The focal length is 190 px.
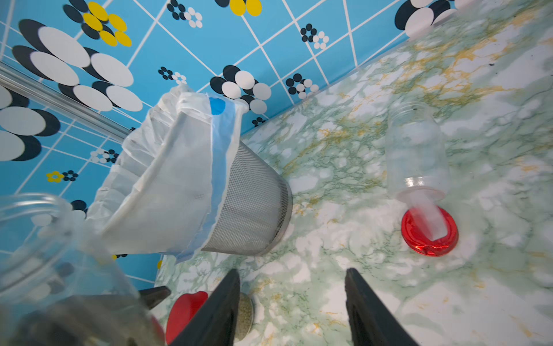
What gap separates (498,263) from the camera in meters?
0.220

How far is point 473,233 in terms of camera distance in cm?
24.2

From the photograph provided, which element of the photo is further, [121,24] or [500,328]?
[121,24]

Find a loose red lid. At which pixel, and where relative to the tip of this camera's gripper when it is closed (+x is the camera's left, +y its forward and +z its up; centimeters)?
(429, 230), offset (-18.5, 15.8, -2.4)

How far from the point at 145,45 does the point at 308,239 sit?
0.584 meters

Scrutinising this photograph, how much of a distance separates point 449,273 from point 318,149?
0.298 m

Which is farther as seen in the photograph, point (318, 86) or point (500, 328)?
point (318, 86)

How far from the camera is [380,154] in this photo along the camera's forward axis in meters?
0.359

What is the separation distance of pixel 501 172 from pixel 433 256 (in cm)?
13.7

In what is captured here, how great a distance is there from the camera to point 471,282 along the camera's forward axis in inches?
8.90

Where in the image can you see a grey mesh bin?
(254, 194)

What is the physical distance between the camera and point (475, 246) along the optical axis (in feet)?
0.776

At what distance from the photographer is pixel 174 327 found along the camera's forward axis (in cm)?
28.4

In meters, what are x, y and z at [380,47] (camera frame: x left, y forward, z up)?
(-0.233, 0.482, 0.283)

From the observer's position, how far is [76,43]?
477 millimetres

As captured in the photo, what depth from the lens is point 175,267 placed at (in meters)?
0.569

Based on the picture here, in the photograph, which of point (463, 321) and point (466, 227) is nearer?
point (463, 321)

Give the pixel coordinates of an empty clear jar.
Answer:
[416,149]

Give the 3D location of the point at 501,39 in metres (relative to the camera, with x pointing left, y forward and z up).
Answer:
(-0.366, 0.328, 0.208)

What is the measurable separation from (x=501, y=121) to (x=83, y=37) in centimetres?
85.9
